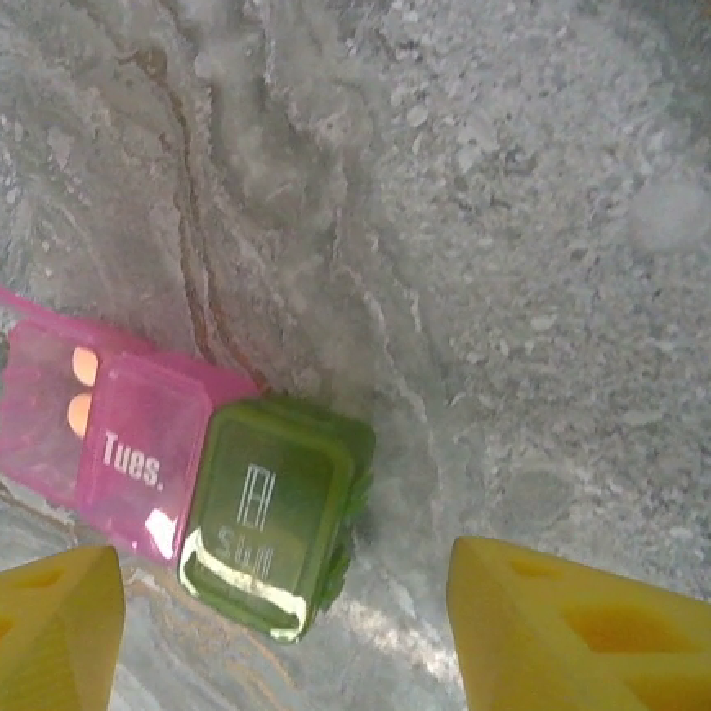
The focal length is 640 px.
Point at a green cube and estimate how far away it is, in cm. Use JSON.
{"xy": [285, 465], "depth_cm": 11.4}
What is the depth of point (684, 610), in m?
0.068
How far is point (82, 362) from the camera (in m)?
0.157
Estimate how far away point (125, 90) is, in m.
0.154
